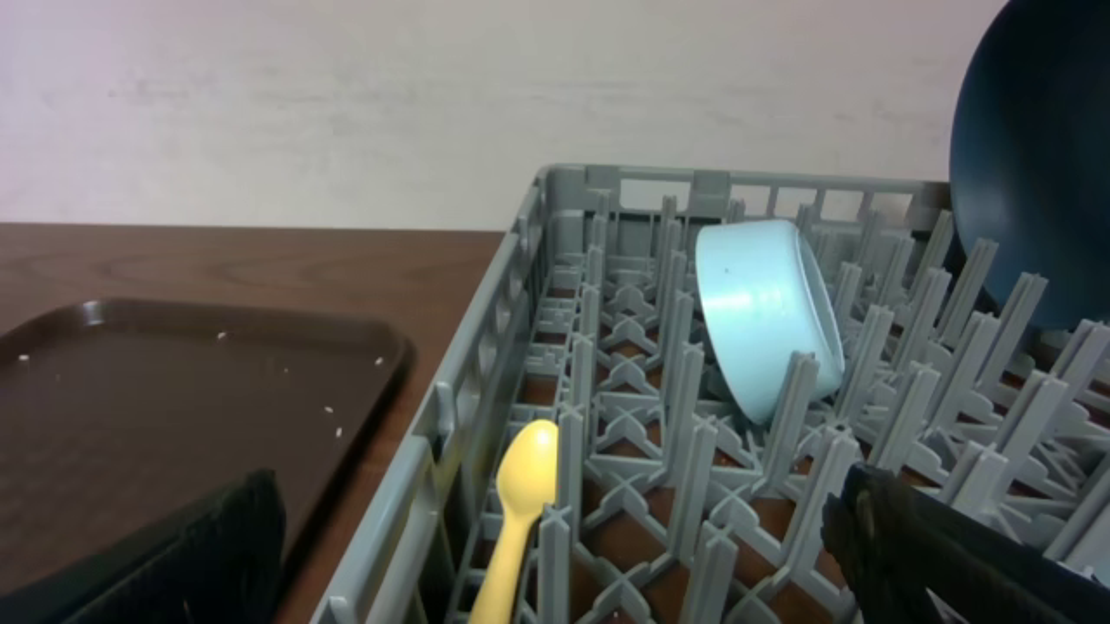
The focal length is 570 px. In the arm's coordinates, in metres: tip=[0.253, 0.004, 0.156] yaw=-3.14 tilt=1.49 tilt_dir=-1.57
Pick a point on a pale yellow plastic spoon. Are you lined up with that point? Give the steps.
Pale yellow plastic spoon: pixel (529, 465)
Where the gripper would land if lowered vertically: below the image
Error right in the image ≈ -0.013 m
Error up in the image ≈ 0.135 m
Image right, in the arm's axes = (cos(yaw), sin(yaw)) = (cos(-3.14), sin(-3.14)) = (-1.000, -0.002)
Image up, in the arm's axes = (-sin(yaw), cos(yaw)) = (0.002, -1.000)
Move = error right * image right + error up * image up = -0.013 * (-1.000, -0.002) + 0.135 * (0.002, -1.000) = (0.013, -0.135) m
Goal = tip + move = (0.253, 0.004) + (0.013, -0.135) = (0.266, -0.131) m
Distance to move = sqrt(0.013^2 + (-0.135)^2) = 0.136 m
Lined up (within 0.02 m)? 0.136 >= 0.02, so no
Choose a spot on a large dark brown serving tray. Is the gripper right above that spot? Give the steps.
Large dark brown serving tray: pixel (167, 396)
Where the gripper would land if lowered vertically: below the image
Error right in the image ≈ -0.261 m
Error up in the image ≈ 0.230 m
Image right, in the arm's axes = (cos(yaw), sin(yaw)) = (cos(-3.14), sin(-3.14)) = (-1.000, -0.002)
Image up, in the arm's axes = (-sin(yaw), cos(yaw)) = (0.002, -1.000)
Move = error right * image right + error up * image up = -0.261 * (-1.000, -0.002) + 0.230 * (0.002, -1.000) = (0.261, -0.229) m
Goal = tip + move = (0.253, 0.004) + (0.261, -0.229) = (0.514, -0.225) m
Distance to move = sqrt(0.261^2 + (-0.229)^2) = 0.347 m
Lined up (within 0.02 m)? 0.347 >= 0.02, so no
